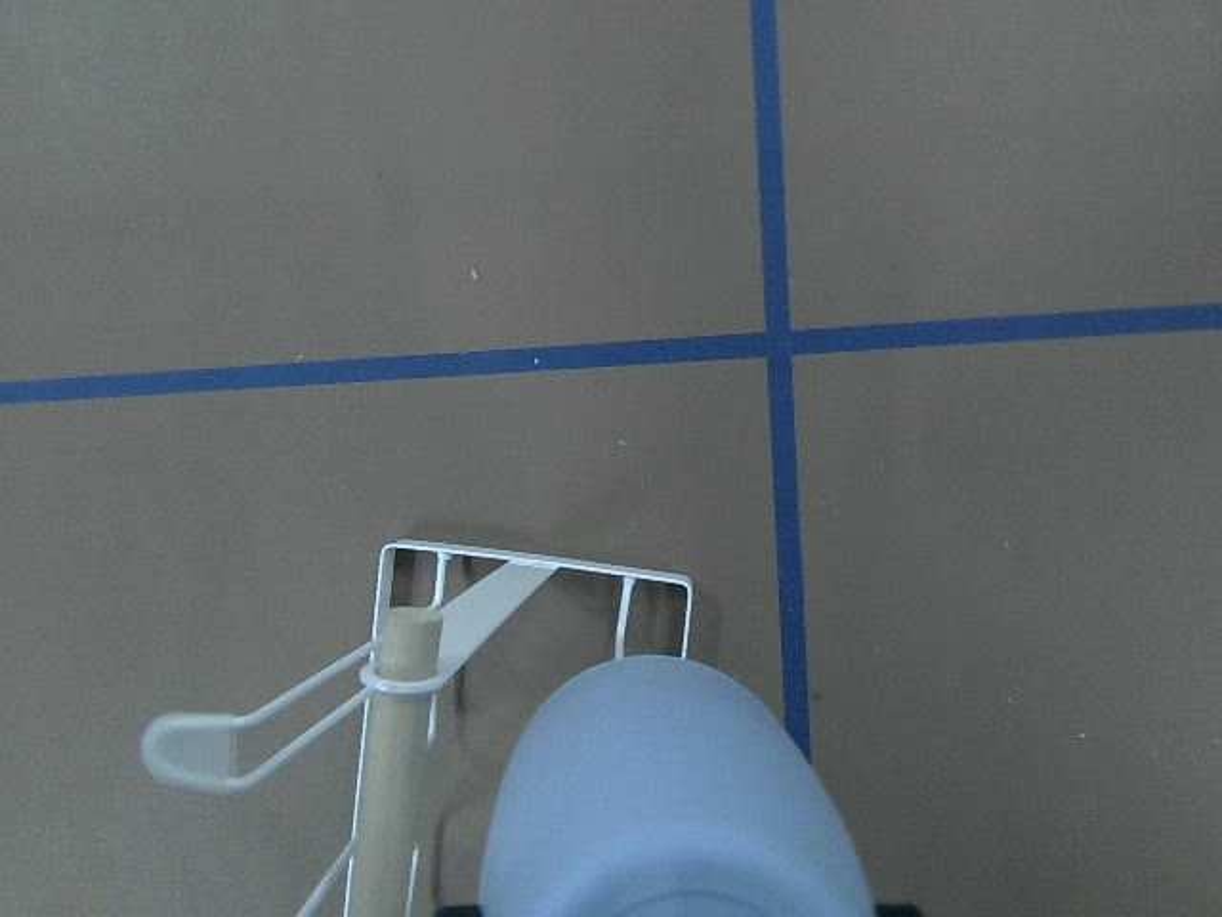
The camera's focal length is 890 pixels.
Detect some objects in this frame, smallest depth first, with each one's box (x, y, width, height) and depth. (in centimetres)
1. beige cylindrical rod: [348, 608, 95, 309], 19.8 cm
2. white wire rack: [141, 541, 552, 376], 20.6 cm

